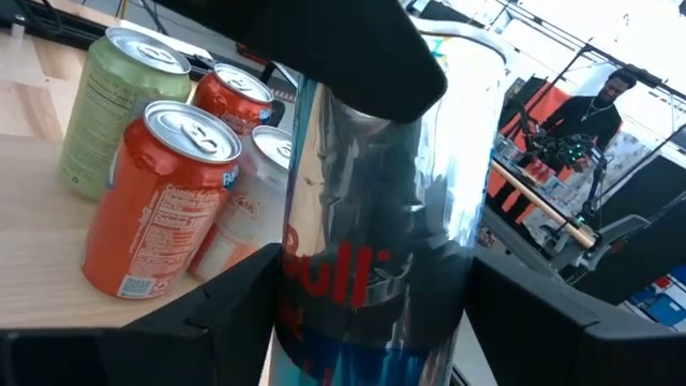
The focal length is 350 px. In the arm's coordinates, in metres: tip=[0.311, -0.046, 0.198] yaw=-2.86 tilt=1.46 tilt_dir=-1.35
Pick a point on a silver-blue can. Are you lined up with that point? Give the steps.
Silver-blue can: at (387, 178)
Spot straight below the gripper: (374, 254)
Offset right in the picture: about -0.018 m, after correcting for the viewing angle (in raw pixels, the point is right of the landing spot)
Offset up in the picture: about -0.017 m, after correcting for the viewing angle (in raw pixels, the point is above the landing spot)
Picture right, in the arm's axes = (cos(yaw), sin(yaw)) = (cos(-2.86), sin(-2.86)) = (-0.961, -0.278)
Picture up, in the arm's axes = (-sin(yaw), cos(yaw)) = (0.278, -0.961)
Move = offset right * picture right + offset up * picture up = -0.018 * (-0.961, -0.278) + (-0.017) * (0.278, -0.961) = (0.013, 0.021) m
New position = tip + move = (0.311, -0.046) + (0.013, 0.021) = (0.324, -0.025) m
Length of the move = sqrt(0.013^2 + 0.021^2) = 0.025 m
Lined up (within 0.02 m)? 0.025 >= 0.02, so no
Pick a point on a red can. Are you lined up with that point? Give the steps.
Red can: at (173, 169)
Spot straight below the gripper: (374, 254)
Offset right in the picture: about -0.082 m
Offset up in the picture: about 0.079 m
Picture right, in the arm's axes = (cos(yaw), sin(yaw)) = (cos(-2.86), sin(-2.86)) = (-0.961, -0.278)
Picture up, in the arm's axes = (-sin(yaw), cos(yaw)) = (0.278, -0.961)
Move = offset right * picture right + offset up * picture up = -0.082 * (-0.961, -0.278) + 0.079 * (0.278, -0.961) = (0.101, -0.053) m
New position = tip + move = (0.311, -0.046) + (0.101, -0.053) = (0.412, -0.099) m
Length of the move = sqrt(0.101^2 + (-0.053)^2) = 0.114 m
Lined up (within 0.02 m)? 0.114 >= 0.02, so no
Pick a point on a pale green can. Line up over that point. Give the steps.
Pale green can: at (134, 75)
Spot straight below the gripper: (374, 254)
Offset right in the picture: about -0.142 m
Offset up in the picture: about 0.147 m
Picture right, in the arm's axes = (cos(yaw), sin(yaw)) = (cos(-2.86), sin(-2.86)) = (-0.961, -0.278)
Picture up, in the arm's axes = (-sin(yaw), cos(yaw)) = (0.278, -0.961)
Move = offset right * picture right + offset up * picture up = -0.142 * (-0.961, -0.278) + 0.147 * (0.278, -0.961) = (0.177, -0.102) m
New position = tip + move = (0.311, -0.046) + (0.177, -0.102) = (0.488, -0.148) m
Length of the move = sqrt(0.177^2 + (-0.102)^2) = 0.204 m
Lined up already (within 0.02 m)? 0.204 >= 0.02, so no
